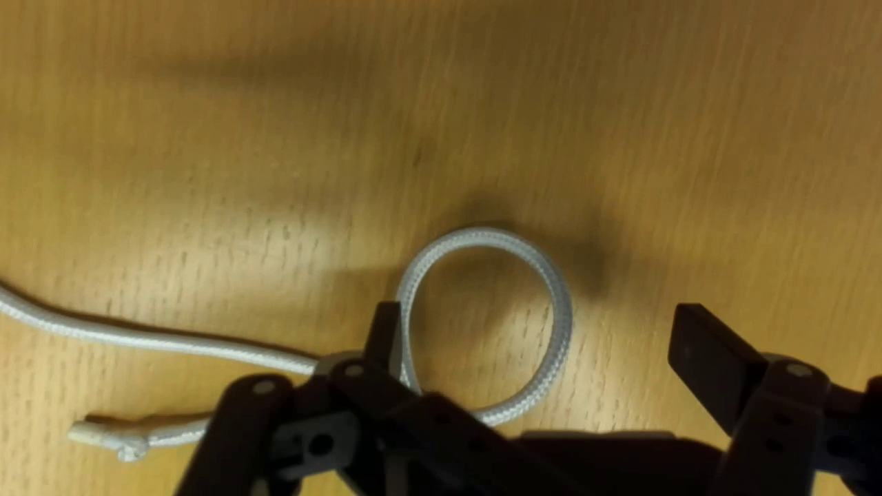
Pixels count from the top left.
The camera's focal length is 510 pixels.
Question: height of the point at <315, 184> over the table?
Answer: It's 0 mm up.

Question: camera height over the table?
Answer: The camera is at 183 mm.

